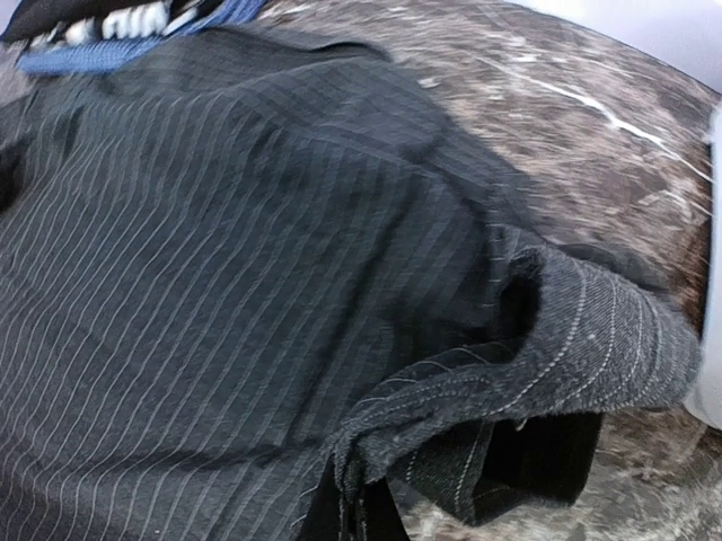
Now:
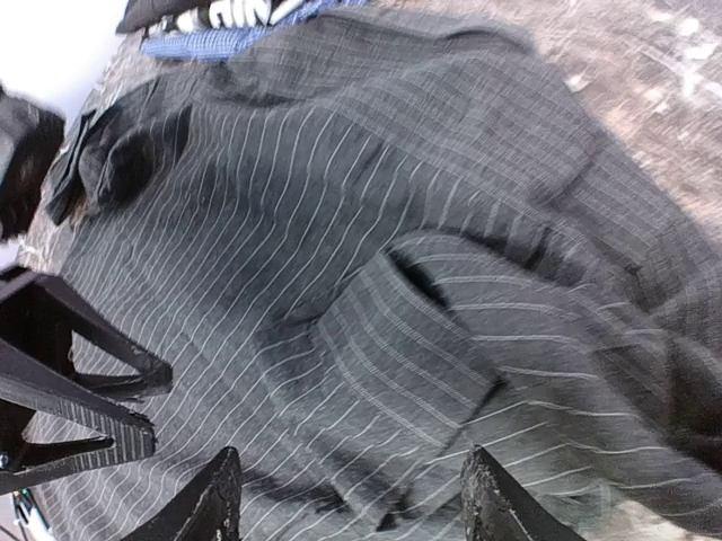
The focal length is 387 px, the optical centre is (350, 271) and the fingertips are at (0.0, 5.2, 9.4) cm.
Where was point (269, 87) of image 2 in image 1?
[160, 90]
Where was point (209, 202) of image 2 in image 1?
[101, 194]
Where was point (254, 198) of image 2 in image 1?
[152, 184]
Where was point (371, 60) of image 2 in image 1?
[256, 68]
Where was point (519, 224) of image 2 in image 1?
[398, 173]
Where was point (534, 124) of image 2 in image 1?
[397, 108]
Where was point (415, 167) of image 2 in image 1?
[306, 142]
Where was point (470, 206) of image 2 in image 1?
[357, 165]
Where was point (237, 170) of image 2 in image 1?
[136, 157]
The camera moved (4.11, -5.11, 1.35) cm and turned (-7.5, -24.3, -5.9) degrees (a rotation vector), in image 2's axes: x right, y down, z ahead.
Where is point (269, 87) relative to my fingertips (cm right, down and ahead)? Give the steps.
Same point in image 1: (160, 90)
Lens distortion: too large to triangulate
Depth by eye ~ 25.9 cm
Right of the camera ~ -6.0 cm
Down from the camera ~ -13.6 cm
From the fingertips = (right, down, depth) - fingertips = (-6.0, -13.6, 25.9) - (0.0, 5.2, 9.4) = (-6.0, -18.8, 16.5) cm
Would the fingertips close on that exact spot? no
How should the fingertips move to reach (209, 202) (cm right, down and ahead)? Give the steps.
Same point in image 1: (101, 194)
Lens distortion: too large to triangulate
Depth by eye ~ 26.4 cm
Right of the camera ~ -10.2 cm
Down from the camera ~ -5.0 cm
From the fingertips = (right, down, depth) - fingertips = (-10.2, -5.0, 26.4) - (0.0, 5.2, 9.4) = (-10.2, -10.2, 17.0) cm
Would the fingertips close on that exact spot? no
